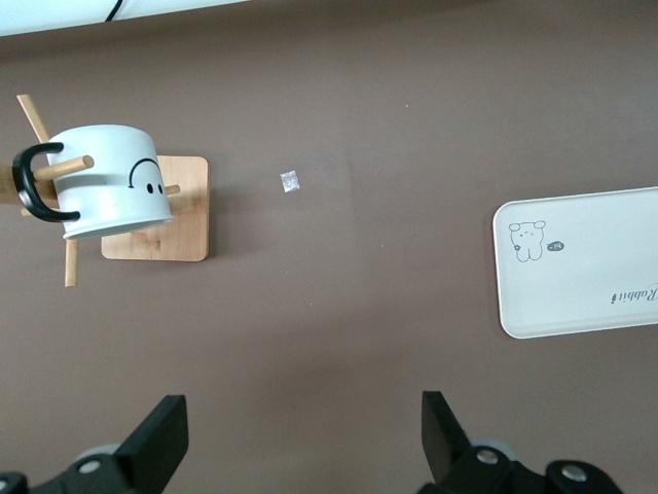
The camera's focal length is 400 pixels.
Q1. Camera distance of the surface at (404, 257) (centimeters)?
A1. 63.1 centimeters.

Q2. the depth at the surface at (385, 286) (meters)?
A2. 0.632 meters.

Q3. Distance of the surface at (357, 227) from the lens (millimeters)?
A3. 628 millimeters.

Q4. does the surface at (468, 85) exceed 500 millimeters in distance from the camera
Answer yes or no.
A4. Yes.

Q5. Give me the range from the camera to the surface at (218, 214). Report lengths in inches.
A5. 24.5 inches.

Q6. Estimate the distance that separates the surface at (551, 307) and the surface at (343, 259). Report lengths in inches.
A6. 13.5 inches.

